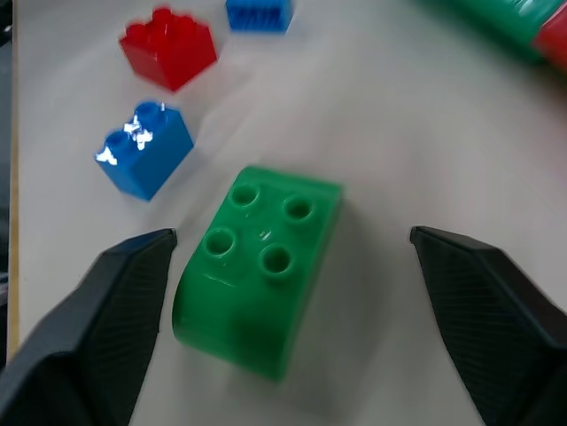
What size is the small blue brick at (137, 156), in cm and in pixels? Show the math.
Physical span ~ 3.7 cm
Edge pixels: (115, 184), (175, 110)
Span in pixels = sqrt((175 - 115)**2 + (184 - 110)**2) = 95 px
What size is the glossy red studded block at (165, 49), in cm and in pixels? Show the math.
Physical span ~ 4.4 cm
Edge pixels: (132, 68), (207, 26)
Span in pixels = sqrt((207 - 132)**2 + (68 - 26)**2) = 86 px
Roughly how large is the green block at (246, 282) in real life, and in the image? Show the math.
Physical span ~ 5.7 cm
Edge pixels: (222, 357), (283, 173)
Span in pixels = sqrt((283 - 222)**2 + (357 - 173)**2) = 194 px
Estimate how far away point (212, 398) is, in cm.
8.9
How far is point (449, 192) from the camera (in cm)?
11.8
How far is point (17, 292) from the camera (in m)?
0.113
